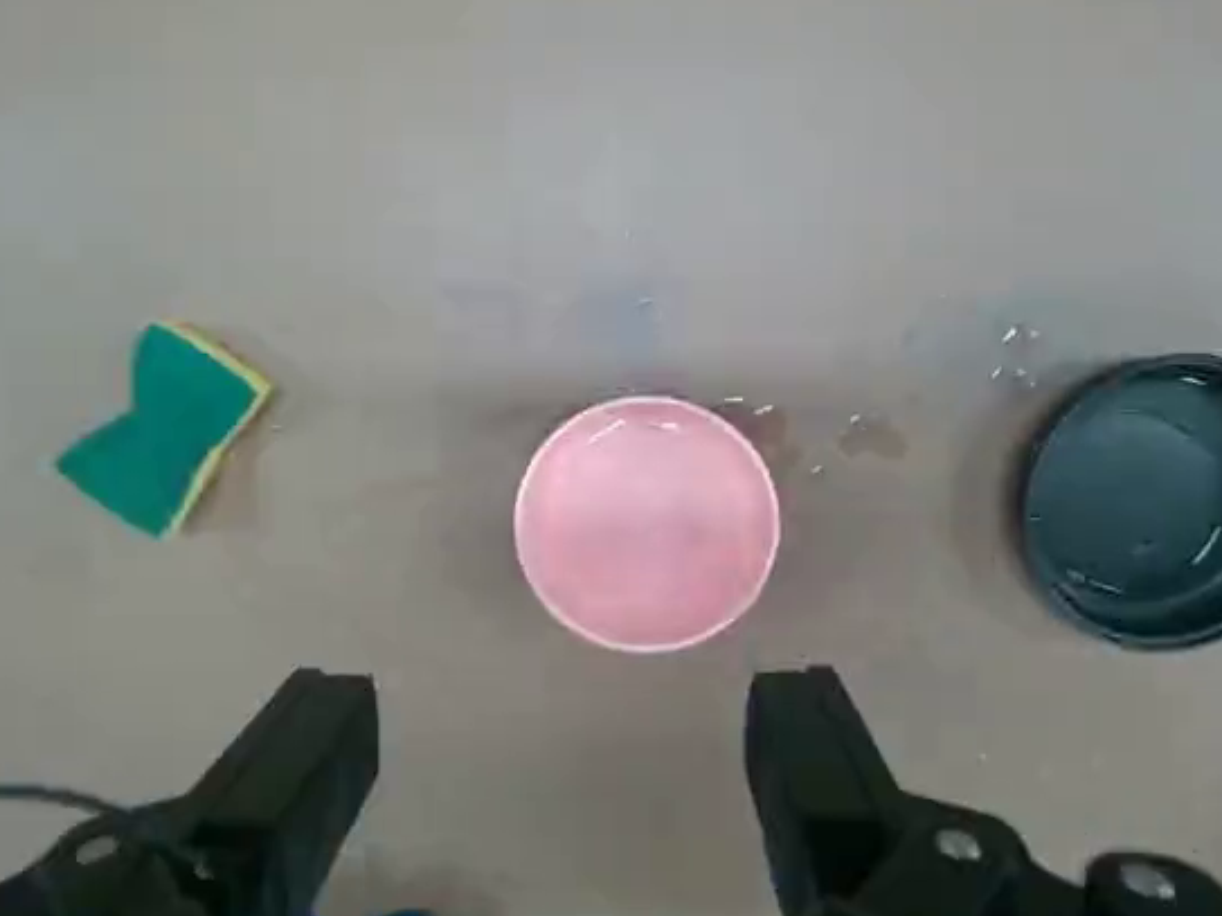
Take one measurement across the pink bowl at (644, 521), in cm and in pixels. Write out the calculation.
Real span: about 13.7 cm
Edges: (514, 524), (779, 524)
Span in pixels = 779 - 514 = 265 px
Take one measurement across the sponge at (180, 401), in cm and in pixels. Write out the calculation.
Real span: about 11.6 cm
Edges: (107, 507), (220, 345)
Span in pixels = sqrt((220 - 107)^2 + (507 - 345)^2) = 198 px
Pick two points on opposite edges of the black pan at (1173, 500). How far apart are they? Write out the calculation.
Real span: about 16.3 cm
Edges: (1171, 356), (1171, 649)
Span in pixels = 649 - 356 = 293 px
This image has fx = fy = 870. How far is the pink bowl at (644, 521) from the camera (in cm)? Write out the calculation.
Distance = focal length * real span / span in pixels = 870 * 13.7 / 265 = 45.0 cm
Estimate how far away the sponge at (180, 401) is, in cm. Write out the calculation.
Distance = focal length * real span / span in pixels = 870 * 11.6 / 198 = 51.0 cm
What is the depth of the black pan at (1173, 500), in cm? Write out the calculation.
Distance = focal length * real span / span in pixels = 870 * 16.3 / 293 = 48.4 cm
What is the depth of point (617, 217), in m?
0.472
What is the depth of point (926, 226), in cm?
47.0
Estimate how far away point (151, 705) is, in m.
0.520
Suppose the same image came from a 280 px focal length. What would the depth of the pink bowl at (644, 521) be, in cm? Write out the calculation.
Distance = focal length * real span / span in pixels = 280 * 13.7 / 265 = 14.5 cm
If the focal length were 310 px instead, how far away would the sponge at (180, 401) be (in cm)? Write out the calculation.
Distance = focal length * real span / span in pixels = 310 * 11.6 / 198 = 18.2 cm
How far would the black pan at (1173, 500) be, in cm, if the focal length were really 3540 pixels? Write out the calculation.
Distance = focal length * real span / span in pixels = 3540 * 16.3 / 293 = 196.9 cm
